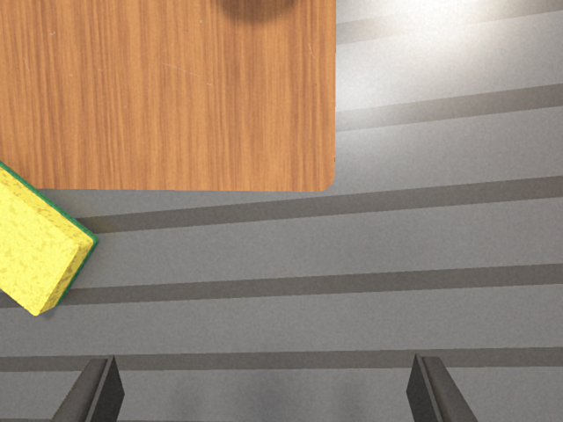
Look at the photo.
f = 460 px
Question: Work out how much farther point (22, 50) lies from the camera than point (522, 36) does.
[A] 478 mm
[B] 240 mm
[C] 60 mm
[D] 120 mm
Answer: [C] 60 mm

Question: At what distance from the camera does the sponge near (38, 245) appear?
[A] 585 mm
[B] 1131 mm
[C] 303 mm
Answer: [C] 303 mm

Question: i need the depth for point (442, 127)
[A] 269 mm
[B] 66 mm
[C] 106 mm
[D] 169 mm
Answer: [A] 269 mm

